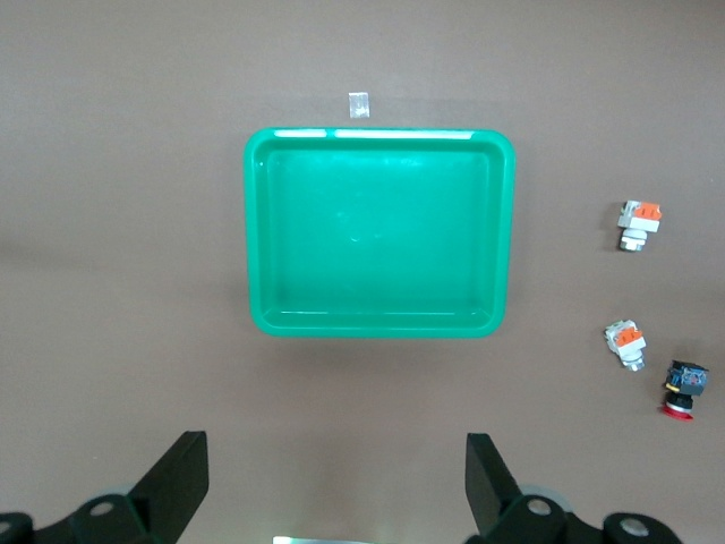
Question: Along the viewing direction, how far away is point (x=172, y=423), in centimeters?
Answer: about 65.9 cm

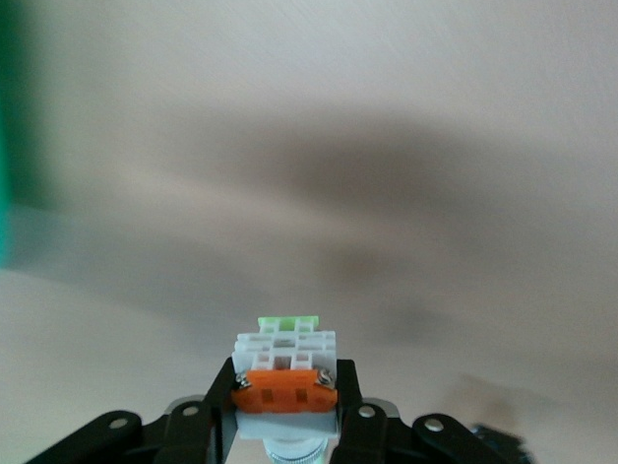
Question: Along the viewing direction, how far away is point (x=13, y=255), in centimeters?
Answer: about 20.8 cm

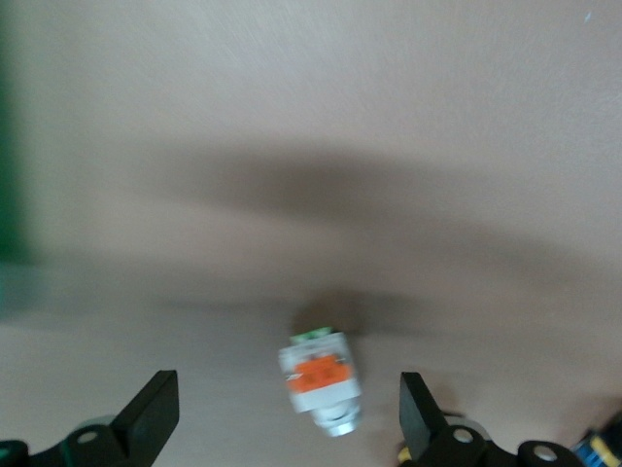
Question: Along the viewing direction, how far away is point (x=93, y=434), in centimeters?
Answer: about 10.4 cm

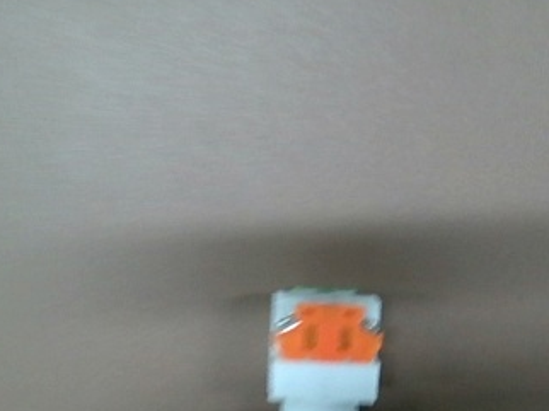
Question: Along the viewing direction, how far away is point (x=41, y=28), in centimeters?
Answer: about 23.3 cm

